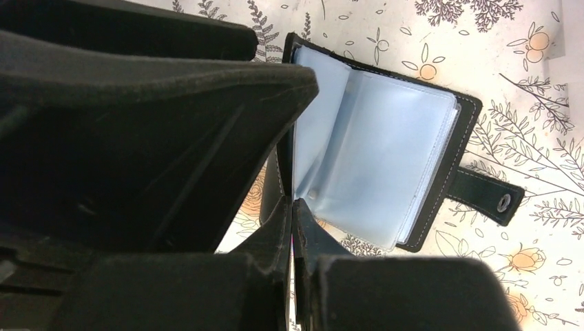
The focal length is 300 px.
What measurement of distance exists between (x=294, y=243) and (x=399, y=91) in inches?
4.74

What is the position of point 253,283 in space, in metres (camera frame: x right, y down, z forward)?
(-0.005, 0.015, 0.038)

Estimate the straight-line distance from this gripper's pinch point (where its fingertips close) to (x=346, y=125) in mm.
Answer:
68

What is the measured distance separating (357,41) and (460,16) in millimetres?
60

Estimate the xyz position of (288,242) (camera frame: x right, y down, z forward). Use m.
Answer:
(-0.002, 0.022, 0.090)

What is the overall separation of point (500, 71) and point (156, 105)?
7.49 inches

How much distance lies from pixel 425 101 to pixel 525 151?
73 mm

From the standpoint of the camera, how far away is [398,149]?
17.9cm

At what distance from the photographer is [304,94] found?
0.103 meters

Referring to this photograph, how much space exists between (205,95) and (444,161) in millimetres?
157

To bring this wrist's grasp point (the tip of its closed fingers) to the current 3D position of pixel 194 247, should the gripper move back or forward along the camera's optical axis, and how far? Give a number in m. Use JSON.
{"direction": "back", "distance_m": 0.057}

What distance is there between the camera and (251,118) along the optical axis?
91 mm

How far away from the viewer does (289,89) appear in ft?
0.317

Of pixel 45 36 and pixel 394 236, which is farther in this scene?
pixel 394 236

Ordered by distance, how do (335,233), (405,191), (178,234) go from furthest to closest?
1. (335,233)
2. (405,191)
3. (178,234)

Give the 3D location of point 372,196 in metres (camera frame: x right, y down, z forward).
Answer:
(0.049, 0.018, 0.190)

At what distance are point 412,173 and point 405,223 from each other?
3.4 cm

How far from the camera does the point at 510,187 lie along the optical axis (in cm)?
15.5

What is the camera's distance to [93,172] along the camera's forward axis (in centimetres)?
6.3

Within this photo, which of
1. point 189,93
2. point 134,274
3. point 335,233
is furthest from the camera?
point 335,233

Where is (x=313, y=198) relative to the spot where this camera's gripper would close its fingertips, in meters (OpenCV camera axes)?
(0.013, 0.002, 0.049)

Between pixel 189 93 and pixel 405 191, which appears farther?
pixel 405 191

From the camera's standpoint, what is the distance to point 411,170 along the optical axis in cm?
18.0

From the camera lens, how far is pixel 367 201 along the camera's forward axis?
19.1cm

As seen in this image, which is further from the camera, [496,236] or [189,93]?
[496,236]

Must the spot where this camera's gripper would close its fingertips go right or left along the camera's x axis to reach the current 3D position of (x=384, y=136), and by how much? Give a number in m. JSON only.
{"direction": "right", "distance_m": 0.055}

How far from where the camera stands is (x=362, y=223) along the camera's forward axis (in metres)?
0.195
